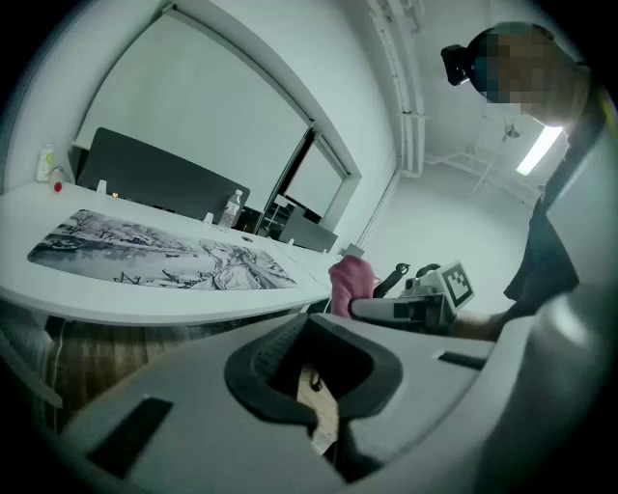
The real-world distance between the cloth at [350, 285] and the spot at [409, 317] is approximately 0.089 m.
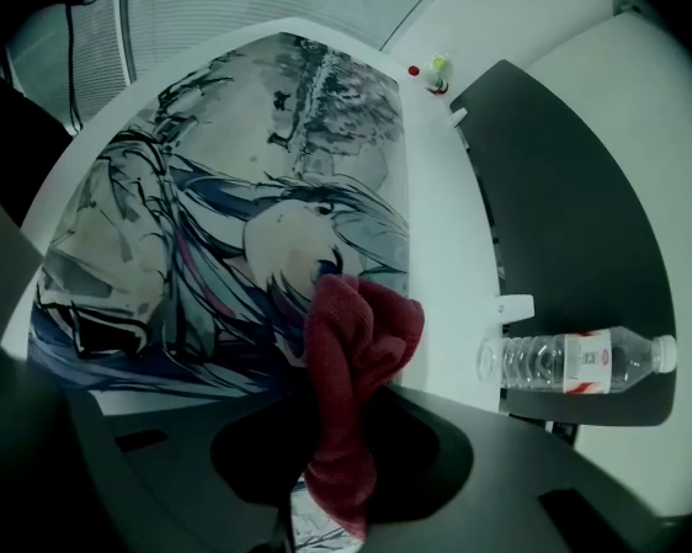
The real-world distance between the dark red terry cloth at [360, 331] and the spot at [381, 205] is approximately 0.133 m.
